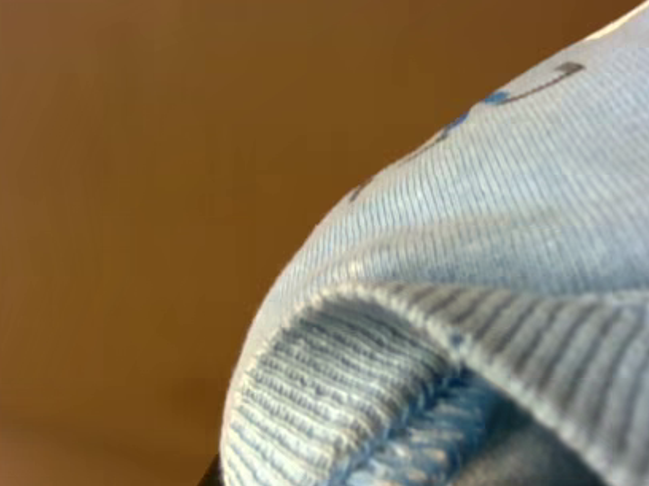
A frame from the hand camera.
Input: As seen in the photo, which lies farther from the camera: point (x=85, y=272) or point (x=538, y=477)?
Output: point (x=85, y=272)
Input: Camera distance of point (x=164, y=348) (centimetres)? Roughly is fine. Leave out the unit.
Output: 50
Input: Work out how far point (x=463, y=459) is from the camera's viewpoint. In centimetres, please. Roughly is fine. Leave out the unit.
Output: 7
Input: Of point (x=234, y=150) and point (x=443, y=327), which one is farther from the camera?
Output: point (x=234, y=150)
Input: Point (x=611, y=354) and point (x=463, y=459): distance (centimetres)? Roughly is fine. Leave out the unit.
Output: 2
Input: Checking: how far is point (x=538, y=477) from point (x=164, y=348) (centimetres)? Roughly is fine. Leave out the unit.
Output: 48
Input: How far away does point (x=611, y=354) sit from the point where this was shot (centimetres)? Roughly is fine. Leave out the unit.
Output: 6
